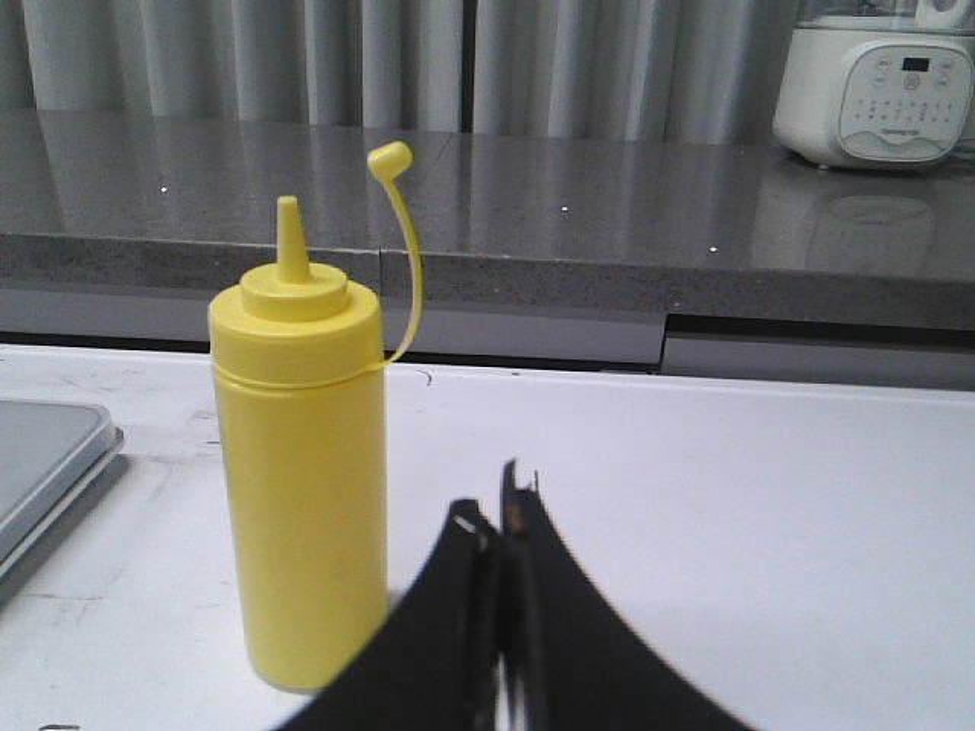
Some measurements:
Operator: Where does the seasoning bottle @ 299,472 sit laterally compared with the fingertips?
Robot: 7.0 cm left
